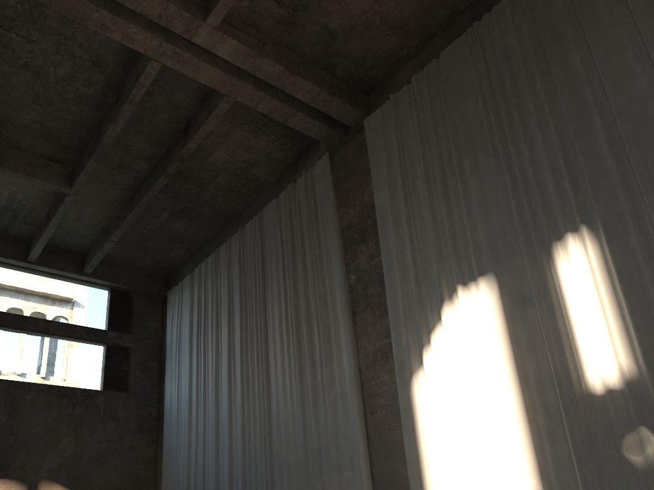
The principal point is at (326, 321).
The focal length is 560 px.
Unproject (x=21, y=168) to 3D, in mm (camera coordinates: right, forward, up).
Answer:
(-6425, 11800, 3200)

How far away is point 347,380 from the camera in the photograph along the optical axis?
9.82 m

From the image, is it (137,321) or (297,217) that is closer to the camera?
(297,217)

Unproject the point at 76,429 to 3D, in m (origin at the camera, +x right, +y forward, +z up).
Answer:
(-6.50, 14.59, -2.82)

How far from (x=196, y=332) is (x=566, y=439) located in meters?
10.4

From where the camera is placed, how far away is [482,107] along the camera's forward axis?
860cm

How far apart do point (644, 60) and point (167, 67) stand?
7717 millimetres

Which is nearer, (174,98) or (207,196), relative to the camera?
(174,98)

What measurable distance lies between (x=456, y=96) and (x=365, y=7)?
2205mm

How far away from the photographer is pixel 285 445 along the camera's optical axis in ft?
35.5

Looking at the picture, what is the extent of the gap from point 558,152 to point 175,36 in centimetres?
639

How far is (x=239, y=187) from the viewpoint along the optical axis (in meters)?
13.6

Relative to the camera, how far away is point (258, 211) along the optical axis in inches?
546

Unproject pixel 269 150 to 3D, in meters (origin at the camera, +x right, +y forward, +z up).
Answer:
(-1.29, 12.52, 3.79)

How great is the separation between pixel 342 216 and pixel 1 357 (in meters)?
35.7

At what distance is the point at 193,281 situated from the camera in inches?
620

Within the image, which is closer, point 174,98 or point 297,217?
point 174,98

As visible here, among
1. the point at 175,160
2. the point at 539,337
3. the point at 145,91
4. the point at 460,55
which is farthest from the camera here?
the point at 175,160

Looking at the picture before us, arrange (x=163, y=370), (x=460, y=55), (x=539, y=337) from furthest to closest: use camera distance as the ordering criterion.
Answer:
(x=163, y=370)
(x=460, y=55)
(x=539, y=337)

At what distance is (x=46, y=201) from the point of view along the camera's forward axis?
1354 cm

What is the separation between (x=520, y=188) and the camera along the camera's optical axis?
7755 mm

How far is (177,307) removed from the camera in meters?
16.3

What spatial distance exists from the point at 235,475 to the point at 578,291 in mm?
8070
